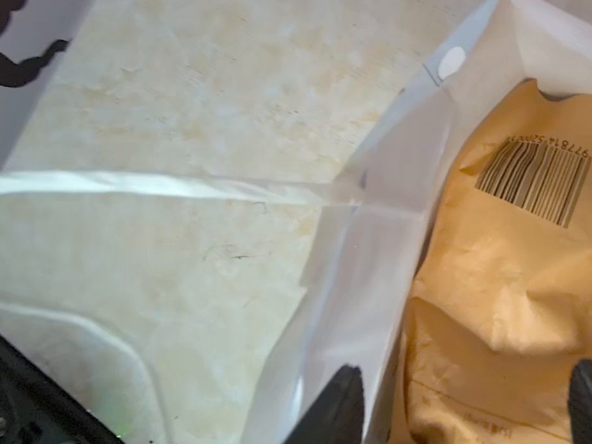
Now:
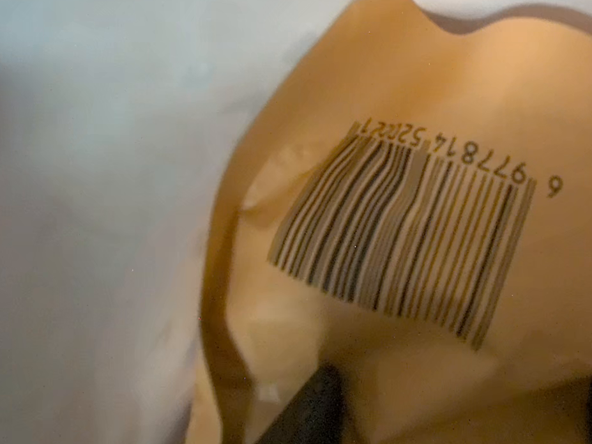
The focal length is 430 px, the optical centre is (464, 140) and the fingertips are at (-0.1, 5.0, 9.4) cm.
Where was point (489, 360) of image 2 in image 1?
[577, 237]
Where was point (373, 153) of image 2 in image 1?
[519, 147]
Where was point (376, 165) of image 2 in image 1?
[521, 151]
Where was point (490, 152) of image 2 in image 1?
[573, 144]
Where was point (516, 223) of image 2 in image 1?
[583, 175]
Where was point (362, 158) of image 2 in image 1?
[515, 149]
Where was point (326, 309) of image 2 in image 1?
[501, 205]
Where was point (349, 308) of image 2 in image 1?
[511, 206]
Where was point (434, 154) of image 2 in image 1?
[549, 145]
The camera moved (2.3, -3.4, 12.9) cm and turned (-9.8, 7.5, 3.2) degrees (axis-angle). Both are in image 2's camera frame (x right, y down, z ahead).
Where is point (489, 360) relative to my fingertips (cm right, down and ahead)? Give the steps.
In image 1: (577, 237)
Lens distortion: small
With the camera's turn undone = (577, 237) rotated by (9.8, -7.5, -3.2) degrees = (520, 156)
Shift in y = 156 - 360 = -204 px
Pixels from centre = 156 - 140 = 16 px
Depth = (focal length × move down - pixels from centre × move ahead) / shift = (430 × (-3.4) - 16 × 12.9) / (-204) = (-1462 - 206.4) / (-204) = -1668.4 / (-204) = 8.2 cm
Right of the camera ≈ 0.5 cm
Down from the camera ≈ 3.9 cm
Offset = (right, down, depth) - fingertips = (0.5, 3.9, 8.2) - (-0.1, 5.0, 9.4) = (0.6, -1.1, -1.2) cm
Between the fingers? maybe
